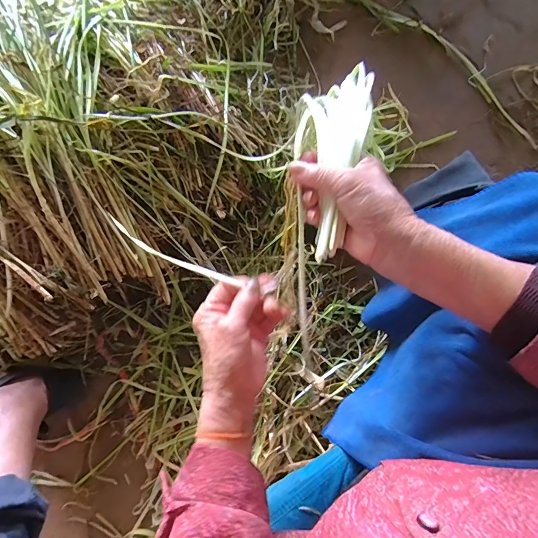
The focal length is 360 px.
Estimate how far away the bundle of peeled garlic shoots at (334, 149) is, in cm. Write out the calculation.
Edges: (356, 66), (324, 261)
Real span ~ 17.3 cm
Span in pixels = sqrt((356 - 324)**2 + (261 - 66)**2) = 198 px
Distance from the camera = focal length * real span / span in pixels = 360 * 17.3 / 198 = 31.5 cm
